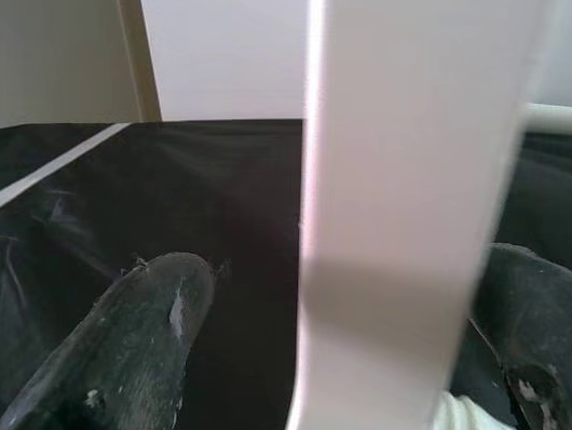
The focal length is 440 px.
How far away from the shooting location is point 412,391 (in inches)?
3.78

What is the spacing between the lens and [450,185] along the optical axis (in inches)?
2.89

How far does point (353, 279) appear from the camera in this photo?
0.084 meters

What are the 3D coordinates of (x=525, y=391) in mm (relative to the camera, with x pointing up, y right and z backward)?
(-28, 38, -67)

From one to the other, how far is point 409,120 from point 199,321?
55mm

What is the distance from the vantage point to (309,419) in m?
0.108

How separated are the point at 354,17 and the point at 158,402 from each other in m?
0.067

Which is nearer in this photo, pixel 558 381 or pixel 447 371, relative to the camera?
pixel 558 381

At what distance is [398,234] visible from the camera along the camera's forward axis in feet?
0.258

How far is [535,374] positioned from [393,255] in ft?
0.096

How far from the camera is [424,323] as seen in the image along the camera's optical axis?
3.34 inches

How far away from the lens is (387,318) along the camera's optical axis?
0.086m

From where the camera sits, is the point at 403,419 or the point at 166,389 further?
the point at 403,419

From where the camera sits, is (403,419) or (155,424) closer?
(155,424)

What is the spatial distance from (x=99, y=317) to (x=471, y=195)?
2.49 inches

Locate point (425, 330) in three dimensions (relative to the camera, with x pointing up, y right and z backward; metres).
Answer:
(-0.023, 0.028, -0.086)

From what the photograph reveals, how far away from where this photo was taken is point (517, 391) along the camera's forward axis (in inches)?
2.71

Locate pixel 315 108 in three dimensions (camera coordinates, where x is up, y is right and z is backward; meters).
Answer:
(0.018, 0.005, -0.074)

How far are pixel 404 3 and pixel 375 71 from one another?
0.40 inches

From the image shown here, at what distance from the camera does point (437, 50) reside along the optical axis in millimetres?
66
